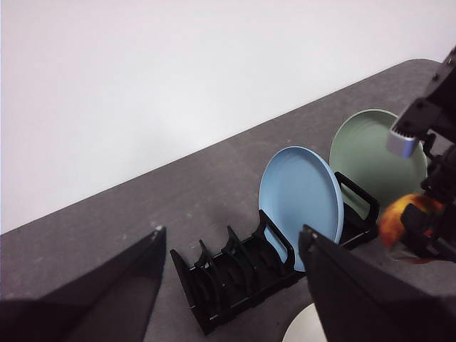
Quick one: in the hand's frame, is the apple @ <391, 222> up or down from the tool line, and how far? down: 8.8cm
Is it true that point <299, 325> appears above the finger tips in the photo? nope
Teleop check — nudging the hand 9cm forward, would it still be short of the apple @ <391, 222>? yep
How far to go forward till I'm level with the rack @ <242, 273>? 33.9cm
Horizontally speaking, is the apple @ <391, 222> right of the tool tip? yep
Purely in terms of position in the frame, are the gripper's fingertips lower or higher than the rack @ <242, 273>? higher
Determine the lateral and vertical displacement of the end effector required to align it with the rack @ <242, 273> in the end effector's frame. right: 1.5cm / down: 28.3cm
